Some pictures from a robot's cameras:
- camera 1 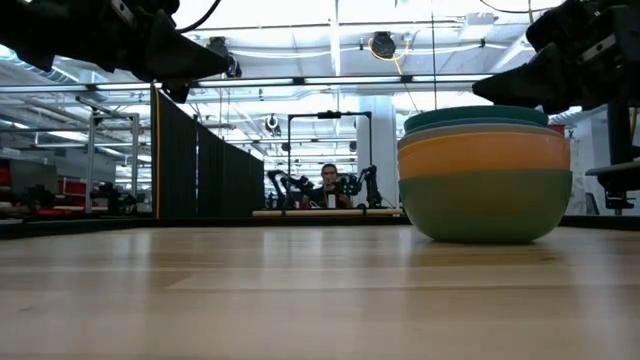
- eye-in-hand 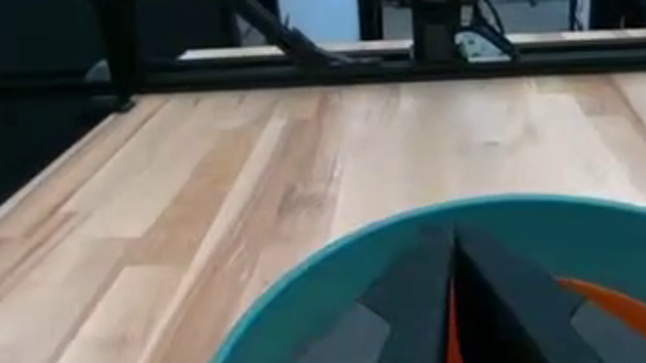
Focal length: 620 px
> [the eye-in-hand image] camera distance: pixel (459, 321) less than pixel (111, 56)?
yes
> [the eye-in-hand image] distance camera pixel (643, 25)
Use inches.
97.4 in
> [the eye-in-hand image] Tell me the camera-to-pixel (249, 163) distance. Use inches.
21.6 in
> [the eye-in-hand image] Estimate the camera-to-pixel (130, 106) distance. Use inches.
27.8 in
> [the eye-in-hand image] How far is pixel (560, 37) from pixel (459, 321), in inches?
31.0 in
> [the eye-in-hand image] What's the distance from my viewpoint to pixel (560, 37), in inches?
31.1 in
